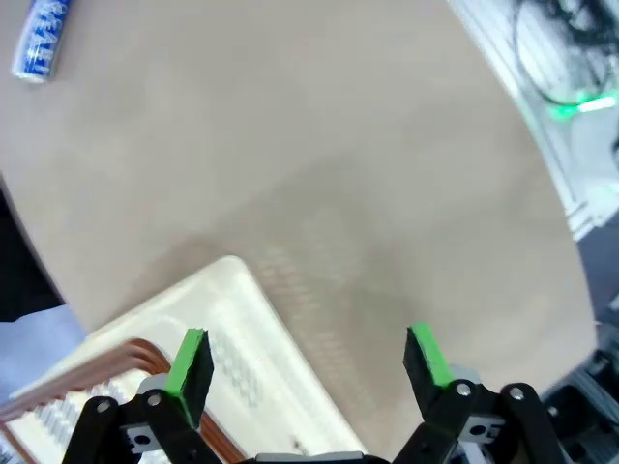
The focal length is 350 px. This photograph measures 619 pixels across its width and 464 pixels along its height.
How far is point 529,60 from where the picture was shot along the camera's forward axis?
0.418m

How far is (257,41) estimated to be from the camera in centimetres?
31.4

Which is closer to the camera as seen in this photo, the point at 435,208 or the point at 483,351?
the point at 435,208

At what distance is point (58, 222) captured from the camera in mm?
363

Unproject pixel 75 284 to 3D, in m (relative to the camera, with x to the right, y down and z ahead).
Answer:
(-0.298, 0.060, 0.378)

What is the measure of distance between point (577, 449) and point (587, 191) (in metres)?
1.365

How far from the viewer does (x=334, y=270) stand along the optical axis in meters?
0.357

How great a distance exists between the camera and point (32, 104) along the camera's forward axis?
0.334m

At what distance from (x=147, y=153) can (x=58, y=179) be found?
0.138m

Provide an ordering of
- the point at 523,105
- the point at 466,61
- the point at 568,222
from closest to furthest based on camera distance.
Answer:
1. the point at 466,61
2. the point at 568,222
3. the point at 523,105

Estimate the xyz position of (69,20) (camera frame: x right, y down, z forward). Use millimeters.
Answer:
(-306, -277, 309)

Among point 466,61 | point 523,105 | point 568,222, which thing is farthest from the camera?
point 523,105

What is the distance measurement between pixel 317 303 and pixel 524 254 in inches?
9.43

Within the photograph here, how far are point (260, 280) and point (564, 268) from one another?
0.359 metres

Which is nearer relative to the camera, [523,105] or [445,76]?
[445,76]

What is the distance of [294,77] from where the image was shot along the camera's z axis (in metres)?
0.321

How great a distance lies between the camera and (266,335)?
36.2 cm

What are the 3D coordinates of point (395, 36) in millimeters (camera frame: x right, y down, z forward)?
(87, -203, 308)

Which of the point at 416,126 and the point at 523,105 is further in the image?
the point at 523,105

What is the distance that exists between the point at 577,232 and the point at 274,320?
50.1 cm

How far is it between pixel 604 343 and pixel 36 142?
1912 millimetres

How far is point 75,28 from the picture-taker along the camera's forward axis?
0.312 meters

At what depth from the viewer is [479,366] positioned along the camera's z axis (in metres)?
0.372
